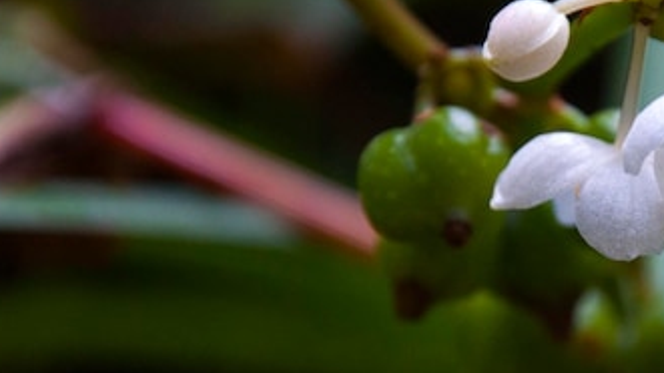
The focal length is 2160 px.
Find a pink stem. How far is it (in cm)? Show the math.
Location: (233, 169)
Opposite edges: (93, 101), (376, 235)
Size in pixels = √((376 - 93)² + (235 - 101)²) = 313 px
Real size ≈ 2.9 cm
Depth = focal length · real size / size in pixels = 2160 · 2.9 / 313 = 20.0 cm
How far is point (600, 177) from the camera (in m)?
0.14
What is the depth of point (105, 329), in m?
0.26
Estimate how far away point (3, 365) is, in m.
0.26
